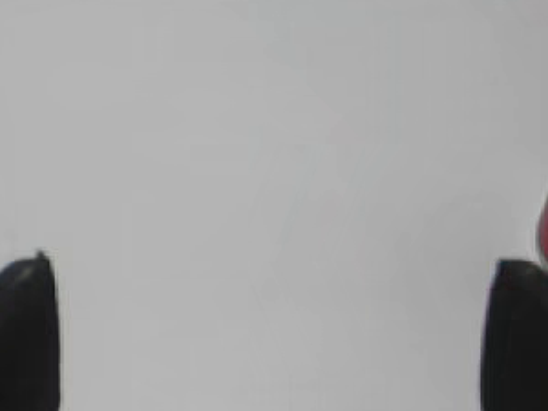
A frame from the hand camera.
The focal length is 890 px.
the point at (395,167) depth (from camera) - 0.44 m
d(the point at (413,101), the point at (19,382)) - 0.38 m
further back: the point at (19,382) or the point at (72,165) - The point at (72,165)
